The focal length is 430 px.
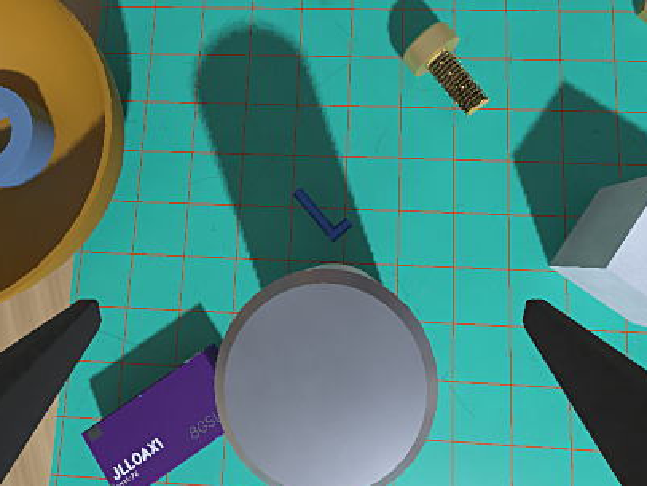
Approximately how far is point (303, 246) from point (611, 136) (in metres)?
0.188

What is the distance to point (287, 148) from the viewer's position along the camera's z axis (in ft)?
0.831

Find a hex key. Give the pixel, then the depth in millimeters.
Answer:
(321, 217), 245 millimeters

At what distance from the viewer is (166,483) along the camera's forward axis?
25.1 centimetres

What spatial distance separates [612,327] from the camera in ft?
0.794

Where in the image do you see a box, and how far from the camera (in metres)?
[158, 427], 0.231 metres

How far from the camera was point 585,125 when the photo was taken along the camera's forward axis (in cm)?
24.5

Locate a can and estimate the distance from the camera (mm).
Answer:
(325, 384), 127 mm

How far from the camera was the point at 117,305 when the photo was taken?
0.255 meters

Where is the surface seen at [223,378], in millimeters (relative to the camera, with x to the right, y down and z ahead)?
(-29, 38, 129)

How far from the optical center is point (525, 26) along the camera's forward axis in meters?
0.249

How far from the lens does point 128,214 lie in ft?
0.841

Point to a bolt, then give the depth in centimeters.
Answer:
(443,66), 23.0 centimeters

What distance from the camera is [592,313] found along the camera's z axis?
0.243m

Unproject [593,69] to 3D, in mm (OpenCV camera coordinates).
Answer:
(159, -103, 246)
